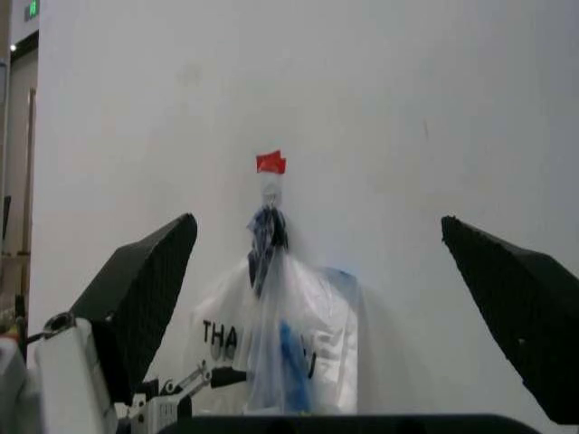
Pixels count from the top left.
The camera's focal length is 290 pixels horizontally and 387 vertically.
the garbage bag located at [284, 353] distance from viewpoint - 17.5 inches
nearest pick (the spot at pixel [287, 230], the spot at pixel [391, 391]) - the spot at pixel [391, 391]
the spot at pixel [343, 37] depth (from camera) - 19.5 inches
depth at the spot at pixel [508, 21] - 15.7 inches
the spot at pixel [343, 37] to the garbage bag located at [284, 353] straight line - 15.7 inches
the spot at pixel [530, 85] camera distance - 15.2 inches
